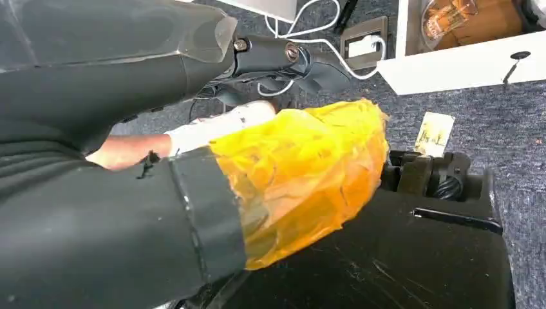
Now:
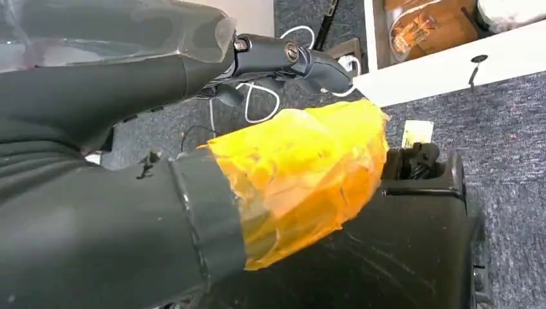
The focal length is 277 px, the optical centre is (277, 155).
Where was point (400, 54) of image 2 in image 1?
[430, 39]
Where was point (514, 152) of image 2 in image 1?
[536, 159]
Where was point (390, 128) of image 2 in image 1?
[408, 118]
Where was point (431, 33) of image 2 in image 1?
[469, 20]
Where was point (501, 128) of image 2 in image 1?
[527, 132]
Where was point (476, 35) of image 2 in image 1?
[520, 26]
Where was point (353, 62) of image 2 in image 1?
[378, 43]
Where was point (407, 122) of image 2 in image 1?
[426, 114]
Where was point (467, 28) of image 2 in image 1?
[511, 18]
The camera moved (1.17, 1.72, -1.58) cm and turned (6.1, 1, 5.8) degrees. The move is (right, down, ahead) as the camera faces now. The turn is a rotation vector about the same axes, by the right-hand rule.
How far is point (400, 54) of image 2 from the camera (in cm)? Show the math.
In image 1: (430, 39)
Lens distortion: small
Without the rotation = (430, 39) rotated by (-6.1, -1, -5.8) degrees = (407, 59)
Disparity in x = 407 − 400 = 7 px, too small to triangulate
Estimated depth ≈ 60.8 cm
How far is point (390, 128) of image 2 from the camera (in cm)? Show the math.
In image 1: (408, 118)
Lens distortion: small
Without the rotation = (408, 118) rotated by (-6.1, -1, -5.8) degrees = (398, 135)
Disparity in x = 398 − 390 = 8 px, too small to triangulate
Estimated depth ≈ 63.3 cm
